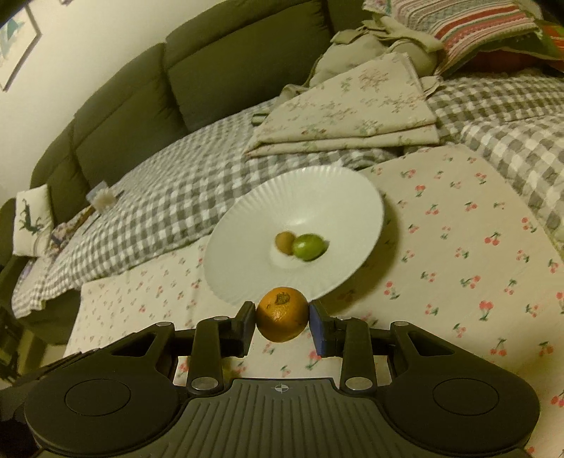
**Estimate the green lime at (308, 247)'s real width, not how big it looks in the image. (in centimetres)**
Approximately 3.5 centimetres.

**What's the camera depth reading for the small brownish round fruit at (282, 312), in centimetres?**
Approximately 13.1 centimetres.

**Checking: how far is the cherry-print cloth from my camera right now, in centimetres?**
Approximately 19.7 centimetres.

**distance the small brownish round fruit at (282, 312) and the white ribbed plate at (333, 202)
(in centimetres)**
Approximately 20.3 centimetres.

